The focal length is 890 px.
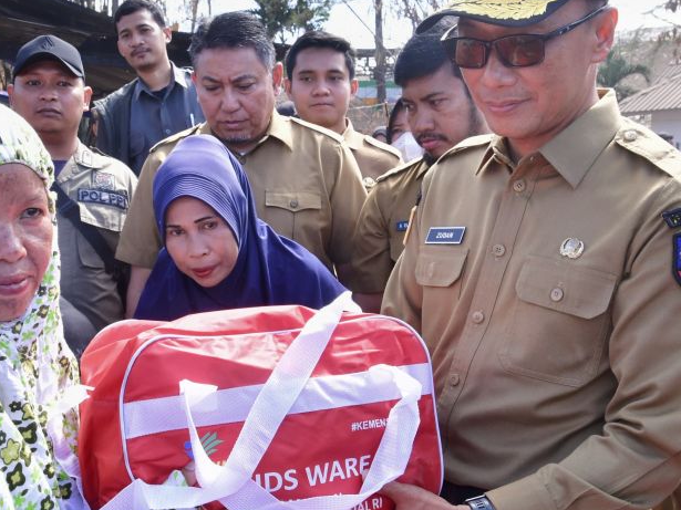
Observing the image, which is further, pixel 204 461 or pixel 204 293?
pixel 204 293

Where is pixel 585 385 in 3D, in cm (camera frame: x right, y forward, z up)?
(54, 197, -29)

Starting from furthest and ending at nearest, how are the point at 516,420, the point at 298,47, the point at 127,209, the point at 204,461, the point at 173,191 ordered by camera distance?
1. the point at 298,47
2. the point at 127,209
3. the point at 173,191
4. the point at 516,420
5. the point at 204,461

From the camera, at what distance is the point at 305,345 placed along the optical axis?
1772mm

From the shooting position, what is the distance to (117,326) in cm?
197

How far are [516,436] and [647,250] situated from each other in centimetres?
50

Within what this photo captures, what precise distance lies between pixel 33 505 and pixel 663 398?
4.22 ft

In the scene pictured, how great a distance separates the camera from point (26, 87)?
394 centimetres

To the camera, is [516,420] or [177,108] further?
[177,108]

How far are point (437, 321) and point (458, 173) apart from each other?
42 centimetres

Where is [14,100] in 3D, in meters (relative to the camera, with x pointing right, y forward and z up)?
(-1.47, 4.01, 0.70)

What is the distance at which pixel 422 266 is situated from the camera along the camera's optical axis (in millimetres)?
2346

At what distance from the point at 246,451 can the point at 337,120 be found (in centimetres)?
357

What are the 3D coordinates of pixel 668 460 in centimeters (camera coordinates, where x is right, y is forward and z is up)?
(69, 188, -44)

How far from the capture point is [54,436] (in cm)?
185

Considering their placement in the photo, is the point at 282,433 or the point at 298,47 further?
the point at 298,47

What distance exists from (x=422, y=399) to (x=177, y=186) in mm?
1228

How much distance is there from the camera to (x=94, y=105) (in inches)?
229

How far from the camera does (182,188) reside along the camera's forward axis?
2.74 metres

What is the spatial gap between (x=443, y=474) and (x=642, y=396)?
18.7 inches

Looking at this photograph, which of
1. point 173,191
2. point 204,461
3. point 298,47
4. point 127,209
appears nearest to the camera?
point 204,461

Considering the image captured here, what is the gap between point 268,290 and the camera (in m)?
2.82

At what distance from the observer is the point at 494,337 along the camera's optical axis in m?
2.06
